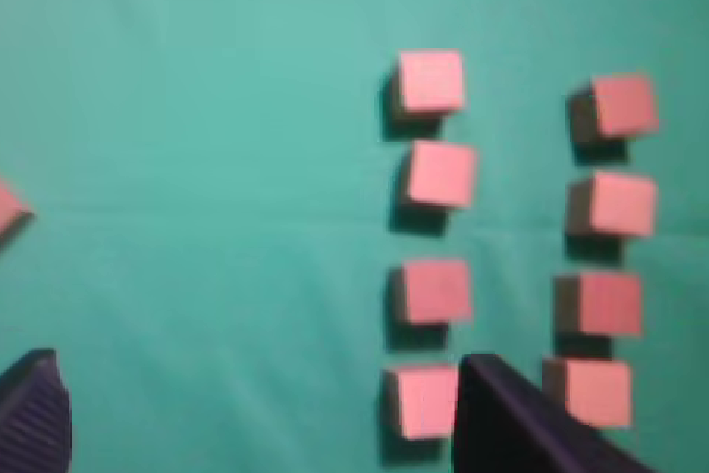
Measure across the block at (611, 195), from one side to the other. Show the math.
Real size ~ 3.1 cm
Opposite edges: (610, 236), (613, 173)
Size in pixels = sqrt((613 - 610)**2 + (236 - 173)**2) = 63 px
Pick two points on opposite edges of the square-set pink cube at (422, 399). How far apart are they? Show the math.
Real size ~ 3.3 cm
Opposite edges: (422, 366), (422, 439)
Size in pixels = 439 - 366 = 73 px
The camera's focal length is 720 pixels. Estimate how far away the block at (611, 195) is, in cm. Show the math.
Distance from the camera = focal length * real size / size in pixels = 720 * 3.1 / 63 = 35.4 cm
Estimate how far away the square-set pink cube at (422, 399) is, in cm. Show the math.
Distance from the camera = focal length * real size / size in pixels = 720 * 3.3 / 73 = 32.5 cm
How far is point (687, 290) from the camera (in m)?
0.38
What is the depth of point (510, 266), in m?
0.38
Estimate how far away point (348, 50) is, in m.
0.39
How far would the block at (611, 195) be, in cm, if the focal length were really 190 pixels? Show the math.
Distance from the camera = focal length * real size / size in pixels = 190 * 3.1 / 63 = 9.3 cm
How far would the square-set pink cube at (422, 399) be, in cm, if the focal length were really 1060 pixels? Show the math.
Distance from the camera = focal length * real size / size in pixels = 1060 * 3.3 / 73 = 47.9 cm
